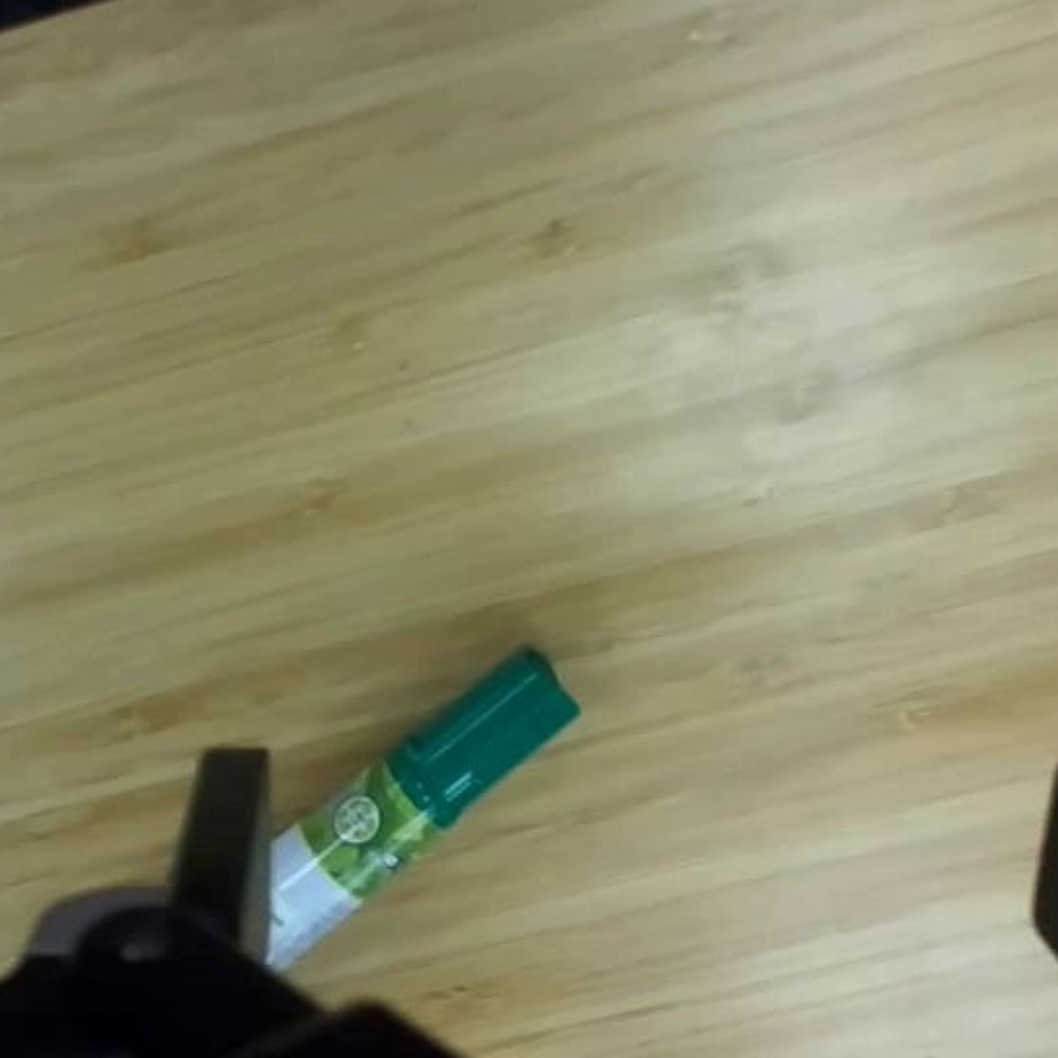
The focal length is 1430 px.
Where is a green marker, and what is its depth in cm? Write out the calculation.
Pixel: (394, 809)
Opposite edges: (371, 768), (432, 841)
Span in pixels = √((432 - 371)² + (841 - 768)²) = 95 px
True span ≈ 1.8 cm
Distance = focal length · true span / span in pixels = 1430 · 1.8 / 95 = 27.1 cm
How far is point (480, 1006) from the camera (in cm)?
30.0
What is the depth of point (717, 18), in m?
0.250
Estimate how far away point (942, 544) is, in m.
0.274
